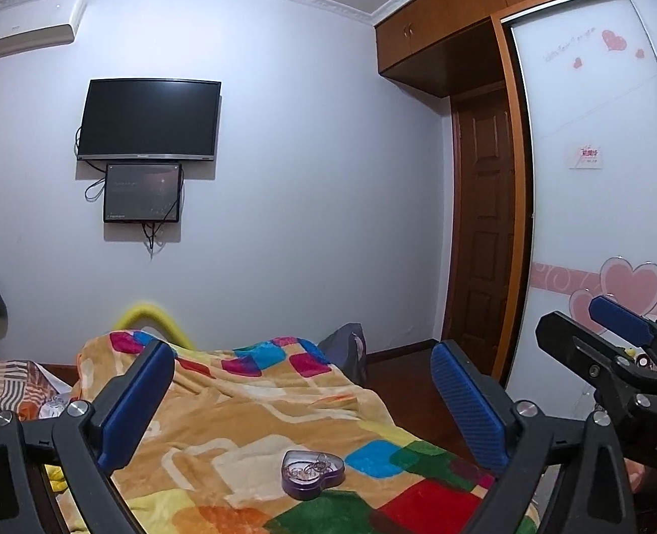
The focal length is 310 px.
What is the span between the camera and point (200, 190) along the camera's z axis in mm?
1451

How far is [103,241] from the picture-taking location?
1.25 m

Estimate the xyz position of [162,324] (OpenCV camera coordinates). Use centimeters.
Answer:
(-85.3, 30.9, 142.1)

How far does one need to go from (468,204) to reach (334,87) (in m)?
1.24

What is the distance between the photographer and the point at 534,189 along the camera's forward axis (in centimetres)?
106.2

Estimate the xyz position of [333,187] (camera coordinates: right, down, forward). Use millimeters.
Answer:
(33, -470, 1798)

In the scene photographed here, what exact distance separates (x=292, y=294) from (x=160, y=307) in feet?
2.45

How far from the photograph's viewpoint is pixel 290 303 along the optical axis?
1.77 m

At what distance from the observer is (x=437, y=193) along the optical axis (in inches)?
87.45

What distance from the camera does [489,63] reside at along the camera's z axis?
142.1 centimetres

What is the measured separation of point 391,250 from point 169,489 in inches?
75.31

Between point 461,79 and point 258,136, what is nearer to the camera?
point 258,136

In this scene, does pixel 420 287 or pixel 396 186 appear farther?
pixel 420 287

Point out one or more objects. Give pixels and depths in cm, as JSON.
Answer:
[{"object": "patchwork blanket", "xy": [252, 404], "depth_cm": 58.8}, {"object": "purple heart-shaped box", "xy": [313, 473], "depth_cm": 41.1}]

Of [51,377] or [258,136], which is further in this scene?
[258,136]

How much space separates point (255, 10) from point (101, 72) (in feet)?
3.27

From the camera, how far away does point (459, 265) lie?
7.150 feet

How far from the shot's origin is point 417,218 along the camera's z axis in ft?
7.05
